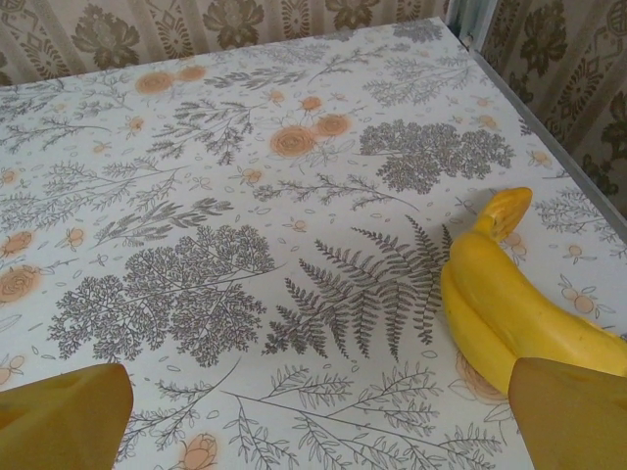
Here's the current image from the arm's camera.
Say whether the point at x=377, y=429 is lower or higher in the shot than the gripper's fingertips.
Lower.
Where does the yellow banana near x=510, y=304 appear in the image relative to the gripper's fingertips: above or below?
Above.
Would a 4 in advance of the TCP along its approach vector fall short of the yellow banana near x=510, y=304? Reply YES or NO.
NO.
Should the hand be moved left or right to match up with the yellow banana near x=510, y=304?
Right.
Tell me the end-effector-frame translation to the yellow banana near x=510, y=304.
3.8 in to the right, 1.6 in down, 3.4 in forward.
